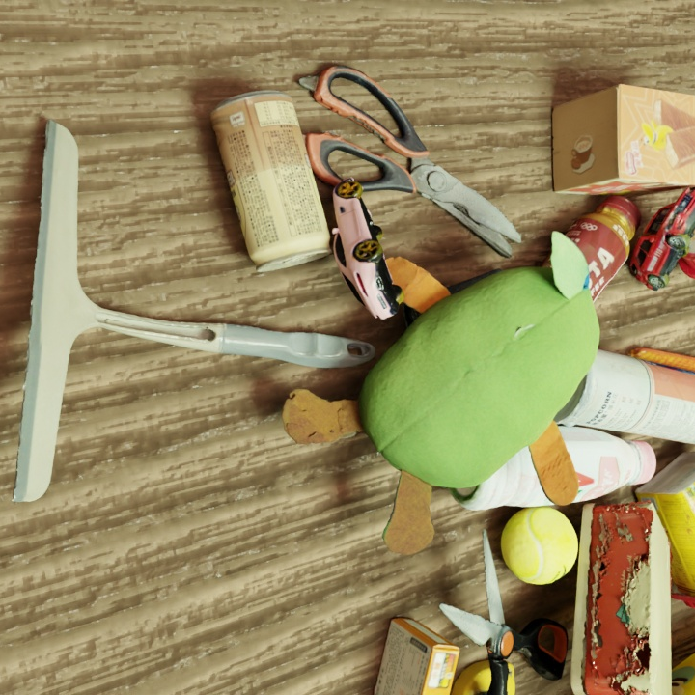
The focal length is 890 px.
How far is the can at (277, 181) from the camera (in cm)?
62.2
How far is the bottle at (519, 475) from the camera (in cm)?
75.9
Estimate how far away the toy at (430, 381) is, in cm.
65.1
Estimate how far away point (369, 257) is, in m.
0.62
